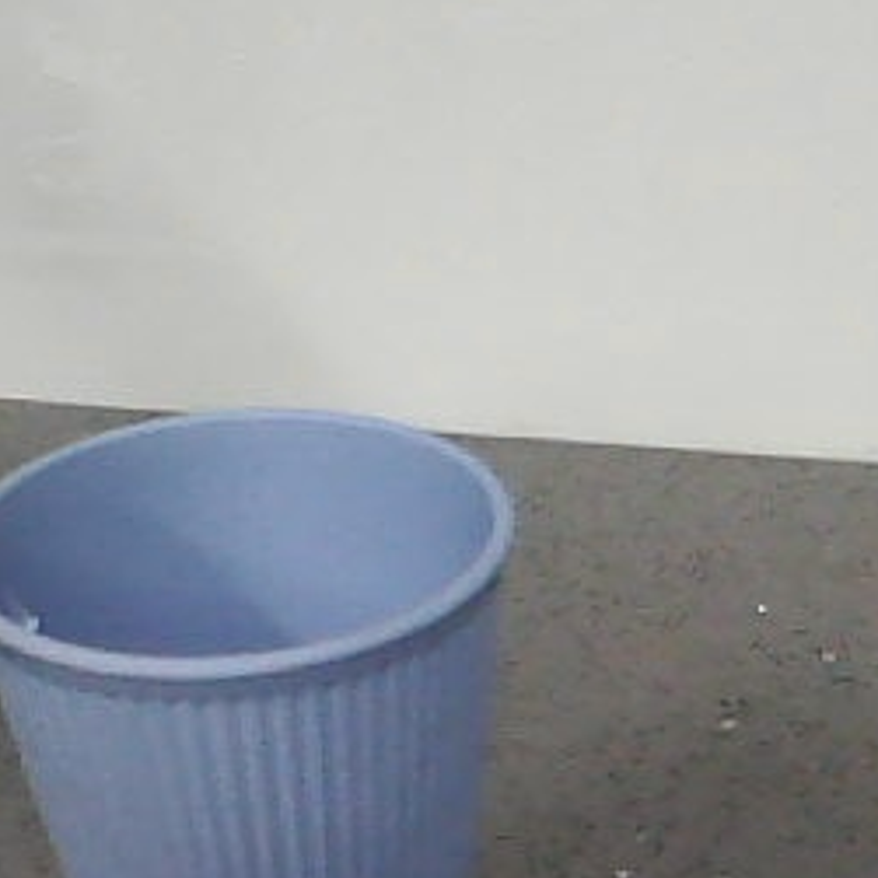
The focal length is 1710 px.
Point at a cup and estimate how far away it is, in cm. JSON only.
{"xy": [229, 613], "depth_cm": 29.3}
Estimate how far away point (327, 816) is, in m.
0.240
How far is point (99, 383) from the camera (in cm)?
55.3
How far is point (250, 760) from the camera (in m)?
0.229
